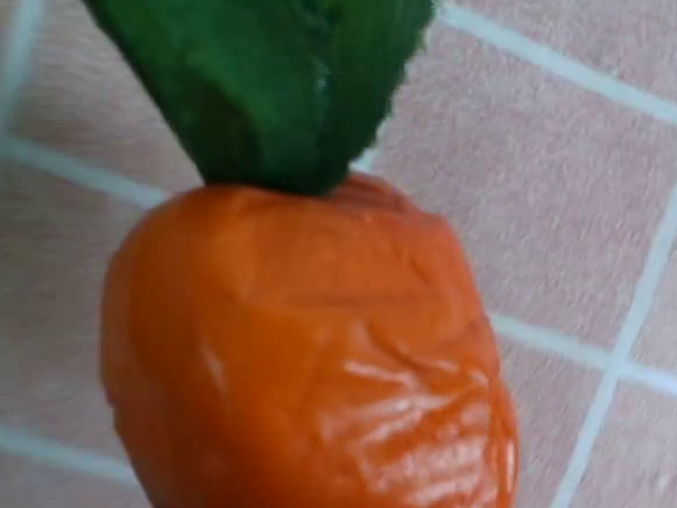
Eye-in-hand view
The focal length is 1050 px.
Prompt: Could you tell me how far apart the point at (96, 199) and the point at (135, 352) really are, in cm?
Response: Straight line: 5.5 cm.

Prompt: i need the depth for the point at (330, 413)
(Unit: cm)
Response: 8.9 cm.

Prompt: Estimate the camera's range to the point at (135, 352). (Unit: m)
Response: It's roughly 0.093 m from the lens.

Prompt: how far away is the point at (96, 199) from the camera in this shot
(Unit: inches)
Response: About 5.6 in from the camera.

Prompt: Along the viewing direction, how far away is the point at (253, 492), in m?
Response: Roughly 0.089 m from the viewpoint.

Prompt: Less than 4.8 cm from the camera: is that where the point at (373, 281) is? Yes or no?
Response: no

